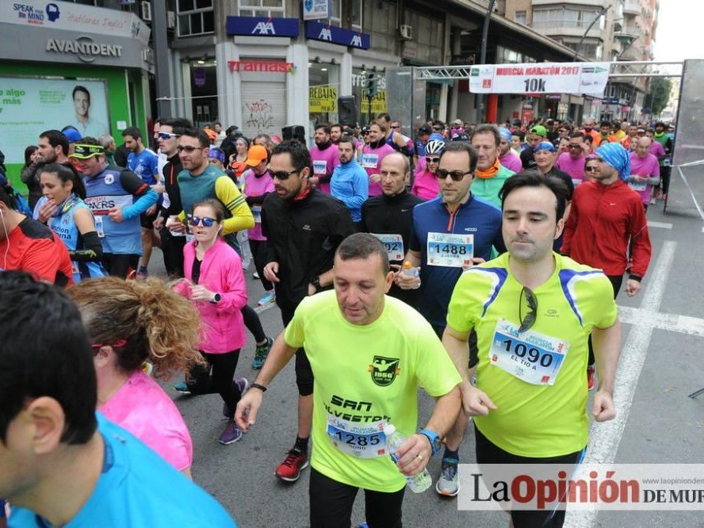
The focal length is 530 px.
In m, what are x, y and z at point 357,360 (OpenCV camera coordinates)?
(0.02, 0.39, 2.17)

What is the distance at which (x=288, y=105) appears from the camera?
21.0 meters

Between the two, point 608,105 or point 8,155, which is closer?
point 8,155

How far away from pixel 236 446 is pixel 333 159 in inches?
218

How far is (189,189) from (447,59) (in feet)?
99.4

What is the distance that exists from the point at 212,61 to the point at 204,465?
795 inches

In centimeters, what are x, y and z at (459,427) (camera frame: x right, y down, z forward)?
(70, 106, 345)

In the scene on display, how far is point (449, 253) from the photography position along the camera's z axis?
3.64m

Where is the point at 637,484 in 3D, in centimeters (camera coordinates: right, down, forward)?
(181, 140, 335)

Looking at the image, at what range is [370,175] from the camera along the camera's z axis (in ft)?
26.4

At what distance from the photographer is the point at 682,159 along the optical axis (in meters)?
12.5

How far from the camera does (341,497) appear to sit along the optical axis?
7.45ft

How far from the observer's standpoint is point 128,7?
18250 millimetres

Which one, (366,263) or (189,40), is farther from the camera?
(189,40)

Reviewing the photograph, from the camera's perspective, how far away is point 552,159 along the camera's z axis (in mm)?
6244

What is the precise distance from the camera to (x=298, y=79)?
68.3 feet

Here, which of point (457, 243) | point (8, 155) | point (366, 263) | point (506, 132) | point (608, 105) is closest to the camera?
point (366, 263)

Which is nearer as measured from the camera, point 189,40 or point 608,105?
point 189,40

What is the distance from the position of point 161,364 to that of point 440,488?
6.95 ft

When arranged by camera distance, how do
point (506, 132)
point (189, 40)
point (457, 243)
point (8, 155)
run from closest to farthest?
point (457, 243)
point (506, 132)
point (8, 155)
point (189, 40)

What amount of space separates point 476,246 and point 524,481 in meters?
1.66

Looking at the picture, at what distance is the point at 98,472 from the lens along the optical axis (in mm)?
1045

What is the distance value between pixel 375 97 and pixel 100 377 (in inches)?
914
